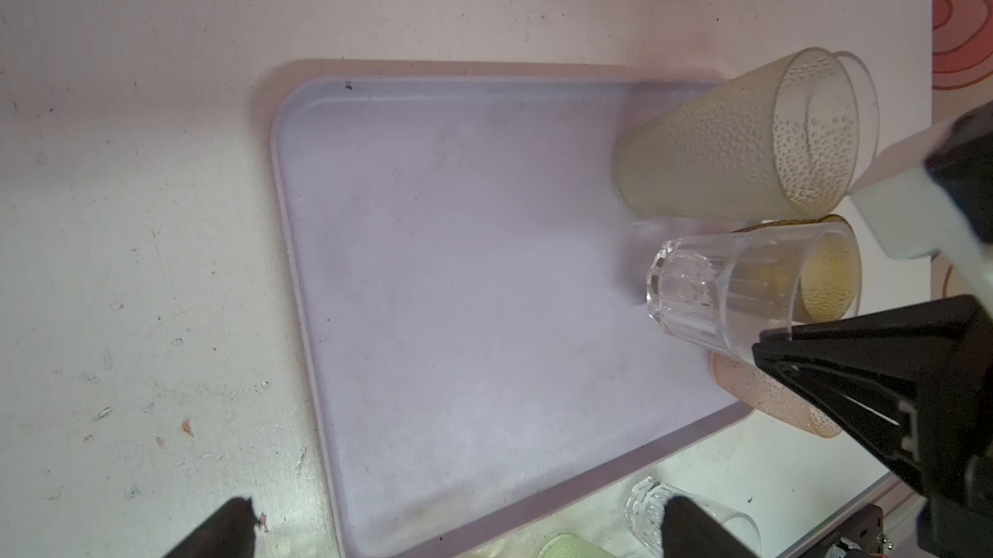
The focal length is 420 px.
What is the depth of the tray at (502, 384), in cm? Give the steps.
Real size ≈ 27.3 cm
Opposite edges: (484, 78), (557, 508)
Size in the image = √((557 − 484)² + (508 − 78)²) = 436 px
Distance = focal length × real size ÷ size in the image = 420 × 27.3 ÷ 436 = 26.3 cm
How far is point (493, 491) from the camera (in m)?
0.284
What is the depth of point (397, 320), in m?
0.247
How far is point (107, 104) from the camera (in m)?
0.187
